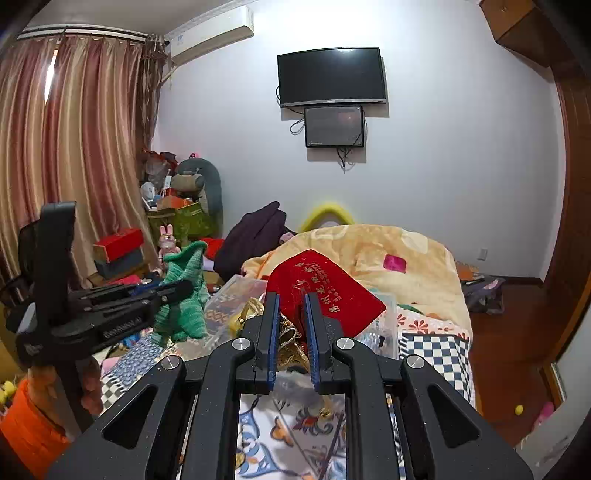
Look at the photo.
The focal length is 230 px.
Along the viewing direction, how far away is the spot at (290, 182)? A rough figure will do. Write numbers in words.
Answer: sixty-five inches
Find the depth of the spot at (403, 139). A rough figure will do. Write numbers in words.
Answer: fifty inches
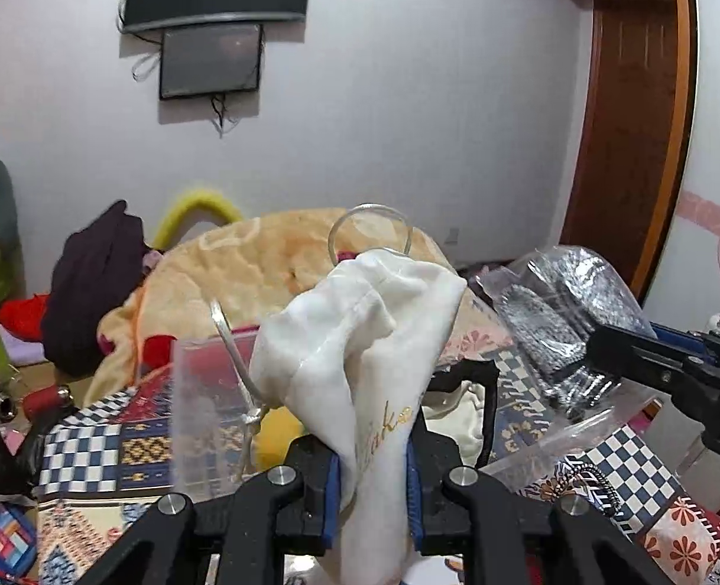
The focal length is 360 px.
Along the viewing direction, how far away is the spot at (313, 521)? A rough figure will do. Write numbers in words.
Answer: three inches
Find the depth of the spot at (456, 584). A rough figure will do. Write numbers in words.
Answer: six inches
